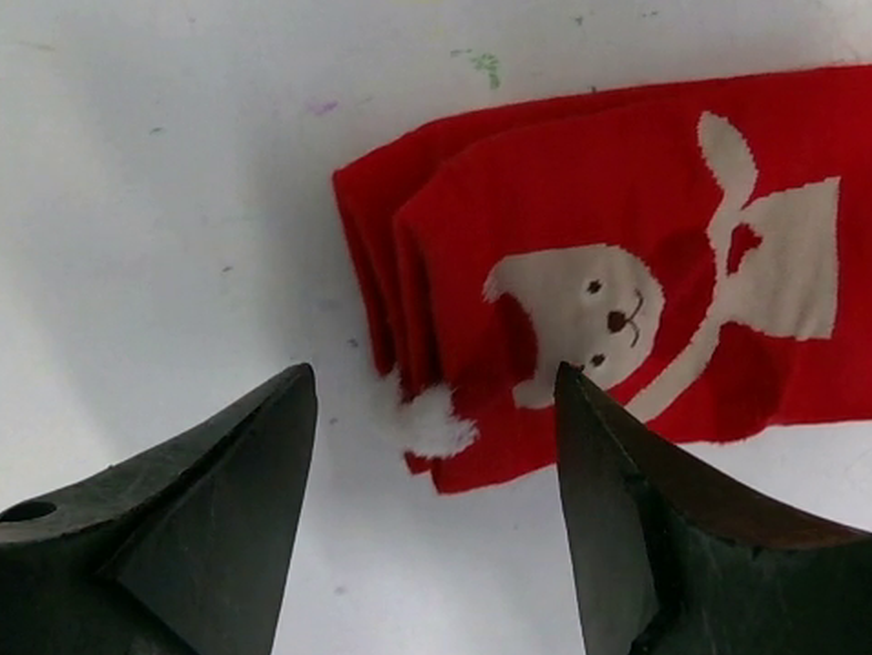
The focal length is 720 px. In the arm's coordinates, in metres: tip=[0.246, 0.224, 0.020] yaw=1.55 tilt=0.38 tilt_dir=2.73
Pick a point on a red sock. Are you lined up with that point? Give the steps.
Red sock: pixel (768, 249)
Spot straight below the gripper: (432, 384)
Error right in the picture ≈ 0.071 m
Error up in the picture ≈ 0.024 m
Picture right, in the arm's axes = (cos(yaw), sin(yaw)) = (cos(1.55), sin(1.55)) = (0.021, 1.000)
Picture up, in the arm's axes = (-sin(yaw), cos(yaw)) = (-1.000, 0.021)
Move = error right × picture right + error up × picture up = 0.071 × (0.021, 1.000) + 0.024 × (-1.000, 0.021) = (-0.023, 0.072) m
Goal = tip + move = (0.246, 0.224) + (-0.023, 0.072) = (0.223, 0.296) m
Distance to move = √((-0.023)² + 0.072²) = 0.076 m
Lined up (within 0.02 m)? 0.076 ≥ 0.02, so no
